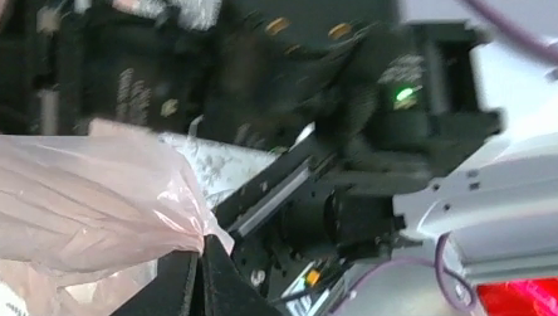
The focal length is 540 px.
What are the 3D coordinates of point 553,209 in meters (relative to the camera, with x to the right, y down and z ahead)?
(0.212, 0.041, 0.450)

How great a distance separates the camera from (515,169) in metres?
0.423

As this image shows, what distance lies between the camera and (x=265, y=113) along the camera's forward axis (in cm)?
23.8

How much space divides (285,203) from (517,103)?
13.63 inches

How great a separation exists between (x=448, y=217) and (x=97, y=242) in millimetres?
369

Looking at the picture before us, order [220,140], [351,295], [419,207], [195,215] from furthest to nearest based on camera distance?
[351,295]
[419,207]
[220,140]
[195,215]

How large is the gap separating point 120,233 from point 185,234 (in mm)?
21

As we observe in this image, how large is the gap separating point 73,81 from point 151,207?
0.357ft

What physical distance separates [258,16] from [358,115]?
0.080 meters

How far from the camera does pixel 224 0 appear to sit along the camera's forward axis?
18.5 centimetres

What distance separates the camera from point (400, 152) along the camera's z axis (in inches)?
10.45

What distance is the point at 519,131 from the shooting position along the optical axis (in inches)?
10.57

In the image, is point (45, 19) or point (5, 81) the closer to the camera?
point (45, 19)

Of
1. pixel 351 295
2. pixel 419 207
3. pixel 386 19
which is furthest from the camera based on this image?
pixel 351 295

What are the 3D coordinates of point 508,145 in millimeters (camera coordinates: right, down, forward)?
(108, -6, 274)

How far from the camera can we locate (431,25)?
280mm

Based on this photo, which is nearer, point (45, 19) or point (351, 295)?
point (45, 19)

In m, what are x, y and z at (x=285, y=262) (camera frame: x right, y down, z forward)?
(0.005, 0.108, 0.562)

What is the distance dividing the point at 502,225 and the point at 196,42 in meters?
0.671

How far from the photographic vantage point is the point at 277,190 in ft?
1.958

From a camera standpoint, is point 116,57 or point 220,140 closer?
point 116,57

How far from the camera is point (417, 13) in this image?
74.1cm

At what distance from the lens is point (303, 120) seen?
25.2cm
